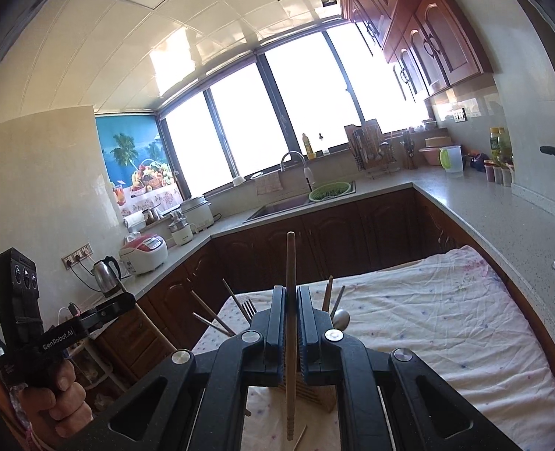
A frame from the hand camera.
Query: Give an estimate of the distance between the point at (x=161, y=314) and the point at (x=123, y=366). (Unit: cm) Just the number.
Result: 40
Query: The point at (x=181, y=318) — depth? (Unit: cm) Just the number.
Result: 121
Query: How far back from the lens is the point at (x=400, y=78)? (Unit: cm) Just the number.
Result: 125
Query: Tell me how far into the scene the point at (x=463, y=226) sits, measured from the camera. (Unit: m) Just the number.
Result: 0.52
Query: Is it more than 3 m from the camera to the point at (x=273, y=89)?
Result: No.
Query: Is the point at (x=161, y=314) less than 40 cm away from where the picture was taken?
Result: No.
